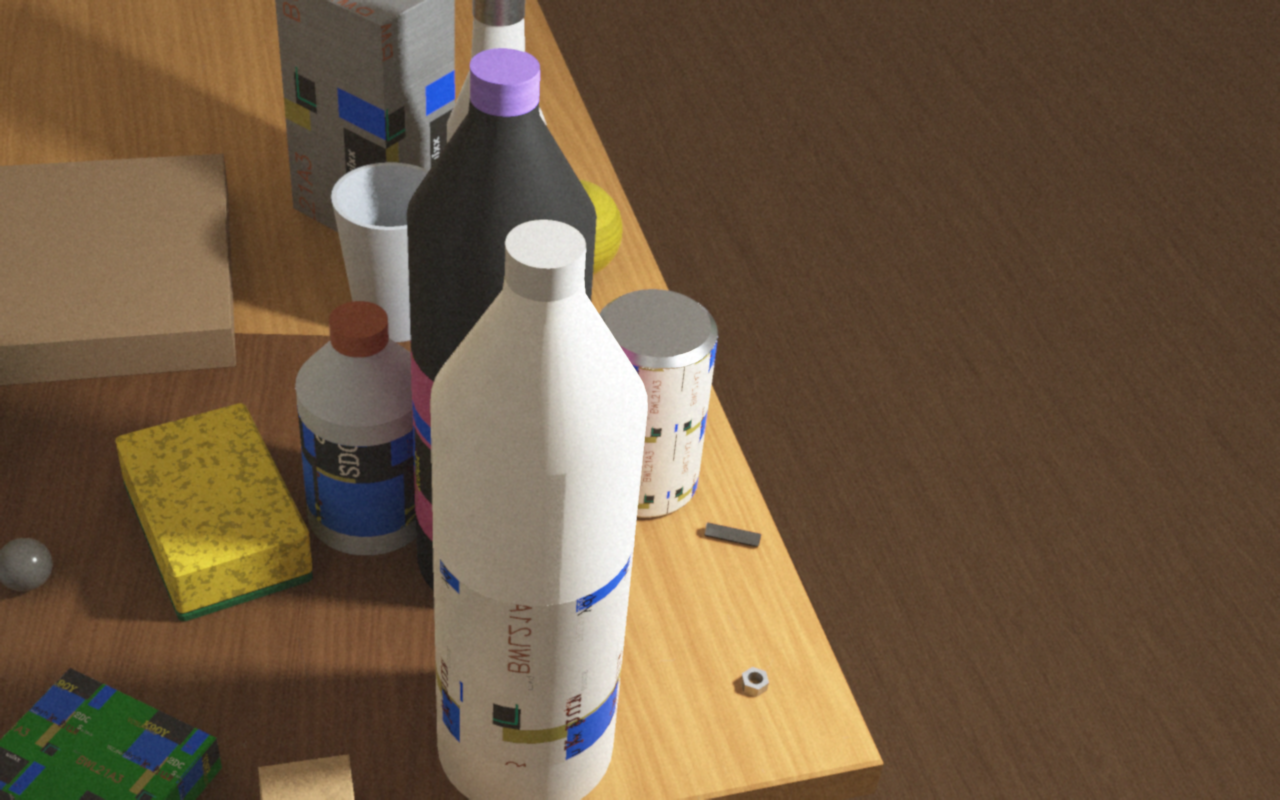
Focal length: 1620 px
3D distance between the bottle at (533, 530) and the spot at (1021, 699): 134 centimeters
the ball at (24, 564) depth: 85 centimeters
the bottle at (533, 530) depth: 65 centimeters
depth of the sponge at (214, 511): 87 centimeters
